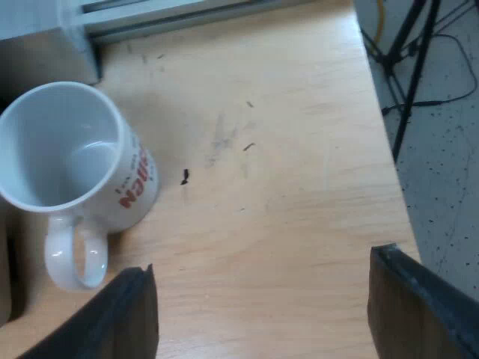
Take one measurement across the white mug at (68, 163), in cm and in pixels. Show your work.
Actual size ≈ 11.1 cm
Edge pixels: (25, 93), (111, 232)
Apparent size = sqrt((111 - 25)^2 + (232 - 93)^2) = 163 px
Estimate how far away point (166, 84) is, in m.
0.382
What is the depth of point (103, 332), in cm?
8.0
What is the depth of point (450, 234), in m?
1.097
